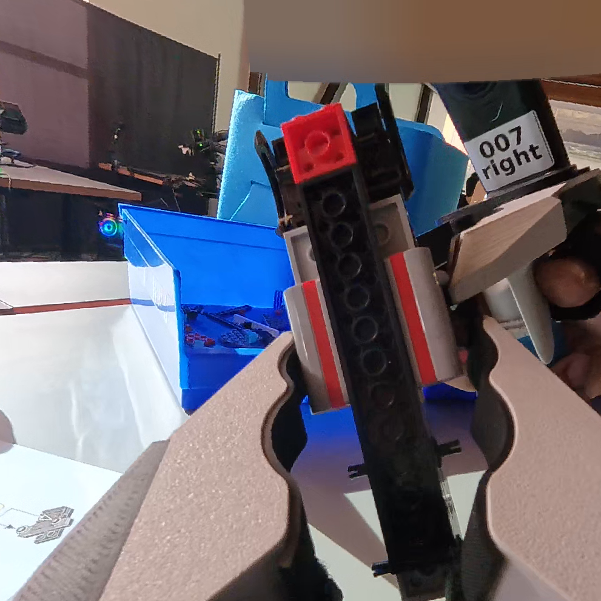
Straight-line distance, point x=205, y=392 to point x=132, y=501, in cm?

27.7 cm.

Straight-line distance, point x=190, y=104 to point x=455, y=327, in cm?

509.7 cm.

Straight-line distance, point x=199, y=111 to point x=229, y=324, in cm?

477.2 cm.

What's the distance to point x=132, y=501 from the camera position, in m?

0.081 m.

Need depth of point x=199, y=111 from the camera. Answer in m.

4.969 m.

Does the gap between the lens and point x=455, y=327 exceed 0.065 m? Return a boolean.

True

